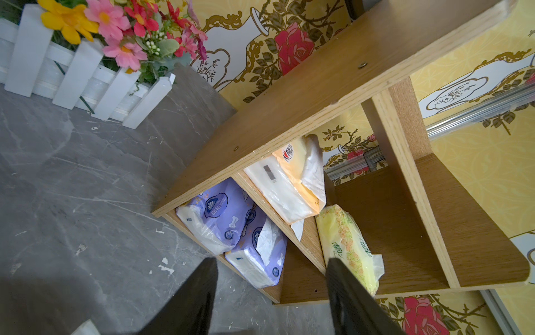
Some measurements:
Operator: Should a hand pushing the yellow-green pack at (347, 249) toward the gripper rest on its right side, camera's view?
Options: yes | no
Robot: yes
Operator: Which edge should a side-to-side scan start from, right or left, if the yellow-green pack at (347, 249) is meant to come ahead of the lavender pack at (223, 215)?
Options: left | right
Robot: right
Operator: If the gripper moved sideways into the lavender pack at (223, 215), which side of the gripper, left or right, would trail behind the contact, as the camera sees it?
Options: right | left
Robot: right
